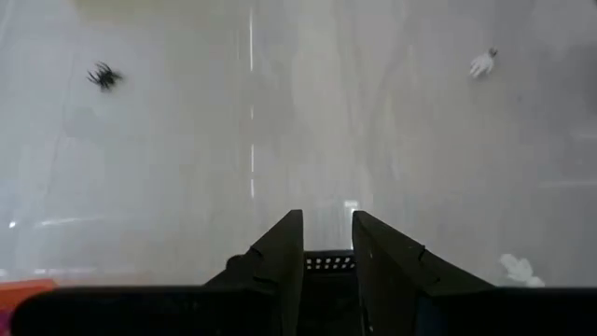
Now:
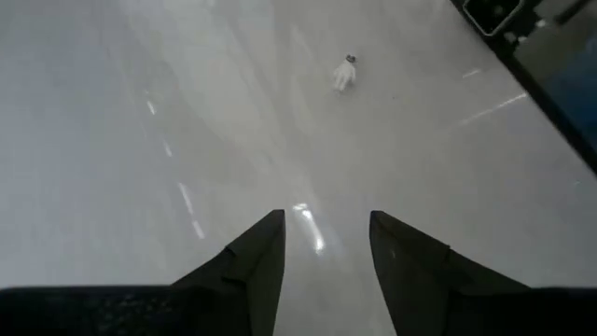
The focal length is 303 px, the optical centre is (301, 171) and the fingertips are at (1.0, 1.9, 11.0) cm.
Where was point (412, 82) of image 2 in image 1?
[542, 89]
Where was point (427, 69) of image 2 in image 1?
[562, 82]
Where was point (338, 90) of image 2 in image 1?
[471, 76]
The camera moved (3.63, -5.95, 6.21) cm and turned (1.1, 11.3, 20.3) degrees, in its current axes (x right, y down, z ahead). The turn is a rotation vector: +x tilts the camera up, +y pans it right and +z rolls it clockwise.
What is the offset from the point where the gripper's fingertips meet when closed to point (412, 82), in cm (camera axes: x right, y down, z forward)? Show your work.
Match in image 1: (542, 89)
Lens distortion: small
Corrected for the turn = (542, 89) rotated by (-1.1, -11.3, -20.3) degrees = (421, 44)
Shift in y = 44 - 82 = -38 px
Pixels from centre = 44 - 171 = -127 px
Depth = (focal length * move down - pixels from centre * move ahead) / shift = (303 * (-5.95) - (-127) * 6.21) / (-38) = (-1802.85 - (-788.67)) / (-38) = -1014.18 / (-38) = 26.7 cm
Right of the camera: about 9.9 cm
Down from the camera: about -7.8 cm
From the fingertips = (right, down, depth) - fingertips = (9.9, -7.8, 26.7) - (1.0, 1.9, 11.0) = (8.9, -9.7, 15.7) cm
Between the fingers? no
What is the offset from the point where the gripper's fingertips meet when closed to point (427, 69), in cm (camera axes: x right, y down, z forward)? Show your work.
Match in image 1: (562, 82)
Lens distortion: small
Corrected for the turn = (562, 82) rotated by (-1.1, -11.3, -20.3) degrees = (434, 34)
Shift in y = 34 - 69 = -35 px
Pixels from centre = 34 - 171 = -137 px
Depth = (focal length * move down - pixels from centre * move ahead) / shift = (303 * (-5.95) - (-137) * 6.21) / (-35) = (-1802.85 - (-850.77)) / (-35) = -952.08 / (-35) = 27.2 cm
Right of the camera: about 11.4 cm
Down from the camera: about -9.2 cm
From the fingertips = (right, down, depth) - fingertips = (11.4, -9.2, 27.2) - (1.0, 1.9, 11.0) = (10.4, -11.1, 16.2) cm
Between the fingers? no
